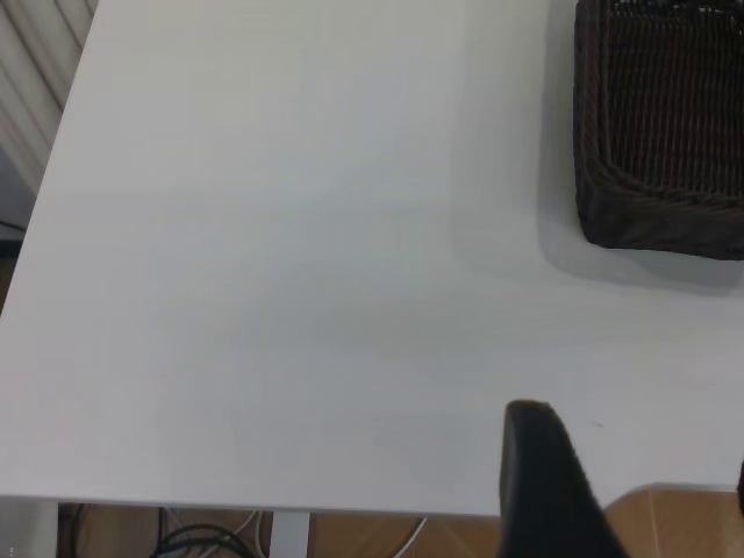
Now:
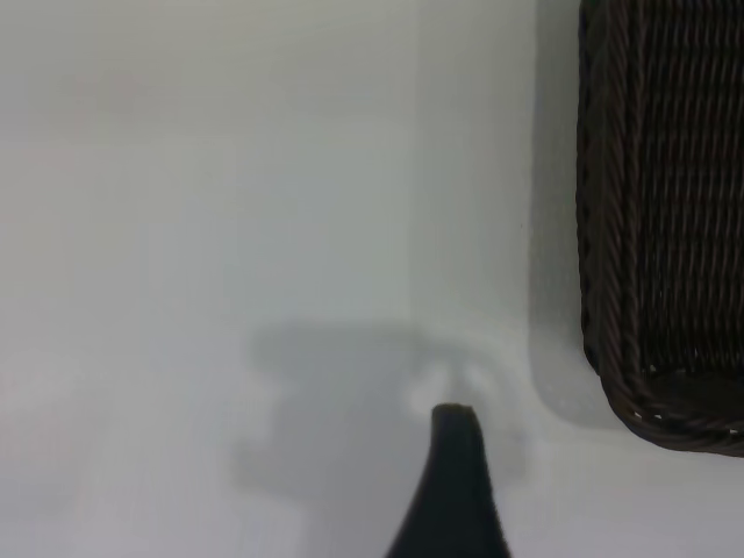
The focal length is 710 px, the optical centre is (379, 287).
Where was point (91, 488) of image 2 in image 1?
[196, 298]
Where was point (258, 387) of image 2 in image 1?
[330, 239]
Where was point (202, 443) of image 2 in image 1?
[284, 273]
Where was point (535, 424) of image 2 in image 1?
[541, 275]
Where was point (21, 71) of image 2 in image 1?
[185, 43]
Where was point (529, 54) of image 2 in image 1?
[537, 49]
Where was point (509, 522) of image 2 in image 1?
[520, 341]
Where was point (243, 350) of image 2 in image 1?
[321, 215]
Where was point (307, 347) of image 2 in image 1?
[369, 215]
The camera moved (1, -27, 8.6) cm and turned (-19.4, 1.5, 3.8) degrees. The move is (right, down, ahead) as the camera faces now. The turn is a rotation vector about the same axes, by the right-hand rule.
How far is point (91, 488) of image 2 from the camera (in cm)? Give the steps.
Match in image 1: (196, 298)
Lens distortion: small
With the camera's turn undone = (196, 298) rotated by (19.4, -1.5, -3.8) degrees = (159, 63)
Parallax in y = 63 - 488 = -425 px
Pixels from centre = 63 - 287 = -224 px
Depth = (focal length * move down - pixels from centre * move ahead) / parallax = (710 * (-27) - (-224) * 8.6) / (-425) = (-19170 - (-1926.4)) / (-425) = -17243.6 / (-425) = 40.6 cm
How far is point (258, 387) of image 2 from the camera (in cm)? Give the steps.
Match in image 1: (330, 239)
Lens distortion: small
With the camera's turn undone = (330, 239) rotated by (19.4, -1.5, -3.8) degrees = (294, -14)
Parallax in y = -14 - 387 = -401 px
Pixels from centre = -14 - 287 = -301 px
Depth = (focal length * move down - pixels from centre * move ahead) / parallax = (710 * (-27) - (-301) * 8.6) / (-401) = (-19170 - (-2588.6)) / (-401) = -16581.4 / (-401) = 41.4 cm
